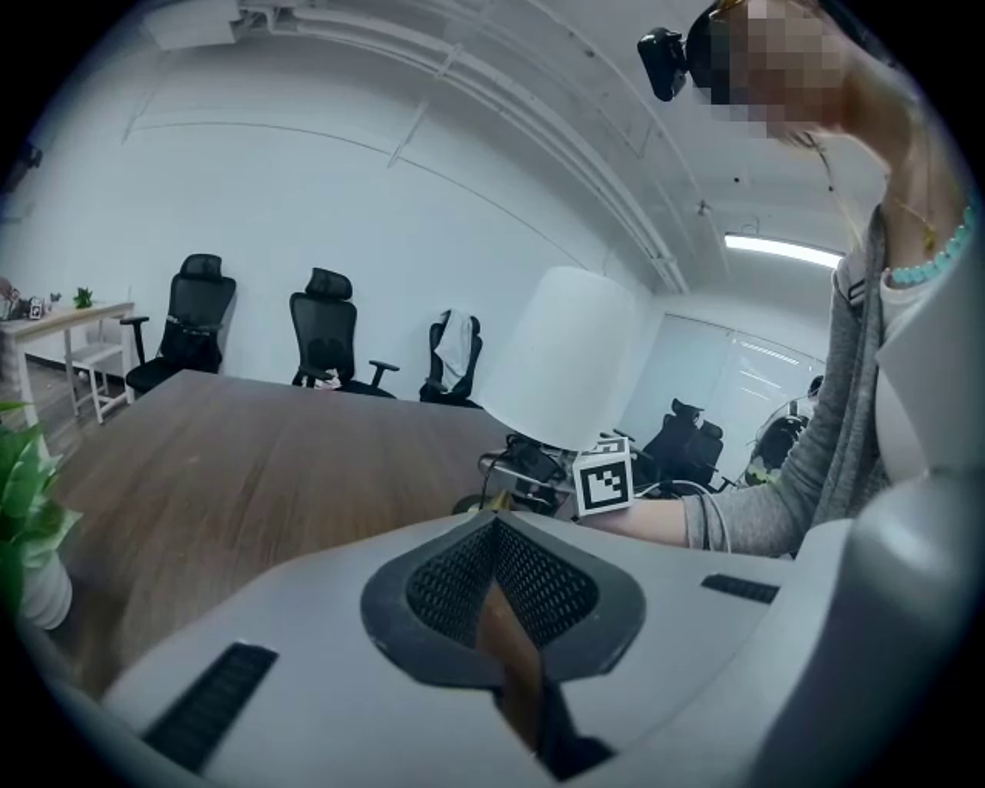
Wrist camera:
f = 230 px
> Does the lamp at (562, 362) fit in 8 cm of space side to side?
no
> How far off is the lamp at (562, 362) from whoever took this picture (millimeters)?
210 mm
